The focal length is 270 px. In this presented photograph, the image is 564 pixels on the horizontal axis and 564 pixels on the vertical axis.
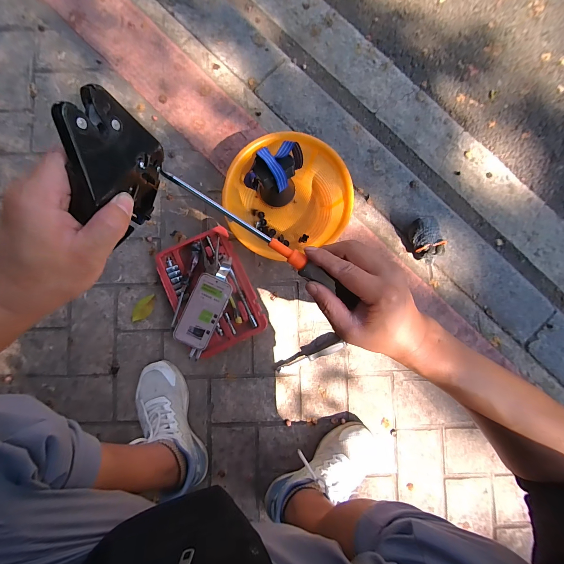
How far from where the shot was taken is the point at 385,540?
265 mm

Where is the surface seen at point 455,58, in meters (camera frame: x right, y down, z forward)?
(0.519, -0.671, 0.811)

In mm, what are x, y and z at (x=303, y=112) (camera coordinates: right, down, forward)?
(56, -434, 691)

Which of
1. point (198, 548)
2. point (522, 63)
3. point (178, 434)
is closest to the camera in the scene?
point (198, 548)

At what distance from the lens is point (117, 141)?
195 mm

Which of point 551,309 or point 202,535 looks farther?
point 551,309

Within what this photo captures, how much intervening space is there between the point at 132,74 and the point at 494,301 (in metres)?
1.063

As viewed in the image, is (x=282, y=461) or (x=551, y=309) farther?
(x=551, y=309)

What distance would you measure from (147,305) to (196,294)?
15.8cm

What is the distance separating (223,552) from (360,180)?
714 millimetres

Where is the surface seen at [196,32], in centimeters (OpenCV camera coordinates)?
(-22.2, -65.3, 70.8)

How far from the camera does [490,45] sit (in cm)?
82.1

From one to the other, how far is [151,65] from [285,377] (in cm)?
84.0

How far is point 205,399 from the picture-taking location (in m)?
0.623

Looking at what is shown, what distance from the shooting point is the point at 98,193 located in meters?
0.192

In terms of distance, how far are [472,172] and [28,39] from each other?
1.229m

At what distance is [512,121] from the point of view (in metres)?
0.806

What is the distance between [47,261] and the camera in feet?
0.602

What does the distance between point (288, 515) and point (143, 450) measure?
29.8 centimetres

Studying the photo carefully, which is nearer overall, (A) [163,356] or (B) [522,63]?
(A) [163,356]

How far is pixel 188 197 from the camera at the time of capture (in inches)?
25.84

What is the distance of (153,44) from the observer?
2.263 ft

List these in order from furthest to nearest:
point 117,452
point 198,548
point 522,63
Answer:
point 522,63 → point 117,452 → point 198,548
